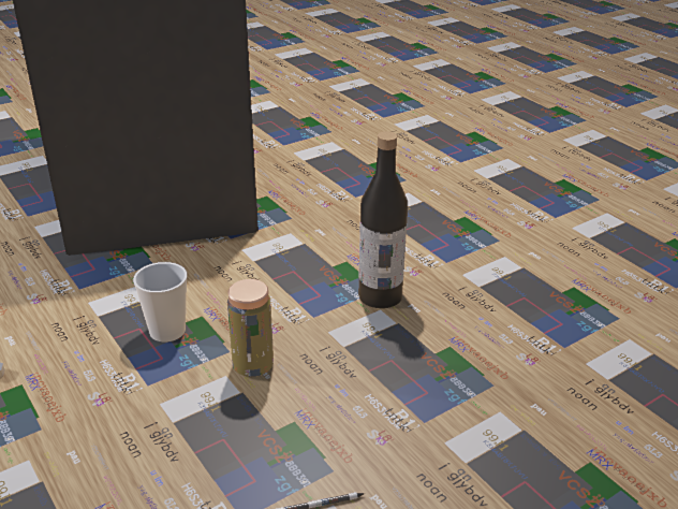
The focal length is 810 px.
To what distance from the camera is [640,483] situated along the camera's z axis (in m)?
1.05

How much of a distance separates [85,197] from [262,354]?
1.565ft

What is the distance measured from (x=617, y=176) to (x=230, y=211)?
858 millimetres

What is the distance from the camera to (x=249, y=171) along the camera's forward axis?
58.36 inches

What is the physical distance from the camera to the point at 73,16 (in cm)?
126.4

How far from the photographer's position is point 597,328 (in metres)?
1.32

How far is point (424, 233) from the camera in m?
1.56

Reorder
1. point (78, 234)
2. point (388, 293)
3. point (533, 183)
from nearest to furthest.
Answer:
point (388, 293) → point (78, 234) → point (533, 183)

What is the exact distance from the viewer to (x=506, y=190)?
1.70 metres

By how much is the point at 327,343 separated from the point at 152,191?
43.9cm

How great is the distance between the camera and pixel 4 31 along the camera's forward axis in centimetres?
250.3

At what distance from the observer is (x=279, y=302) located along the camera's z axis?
1374 millimetres

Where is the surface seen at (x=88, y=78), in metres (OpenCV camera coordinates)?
(-0.405, -0.284, 1.322)

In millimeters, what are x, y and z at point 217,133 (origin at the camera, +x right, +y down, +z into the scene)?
(-214, -212, 1427)

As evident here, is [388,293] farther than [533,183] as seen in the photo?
No

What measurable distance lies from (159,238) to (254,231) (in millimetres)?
178

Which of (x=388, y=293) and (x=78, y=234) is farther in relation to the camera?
(x=78, y=234)

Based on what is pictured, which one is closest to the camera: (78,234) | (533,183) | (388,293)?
(388,293)

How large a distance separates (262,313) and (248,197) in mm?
408

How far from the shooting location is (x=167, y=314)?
1250 millimetres

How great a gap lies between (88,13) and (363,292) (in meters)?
0.62

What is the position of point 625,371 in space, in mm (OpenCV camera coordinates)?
(442, 180, 1232)
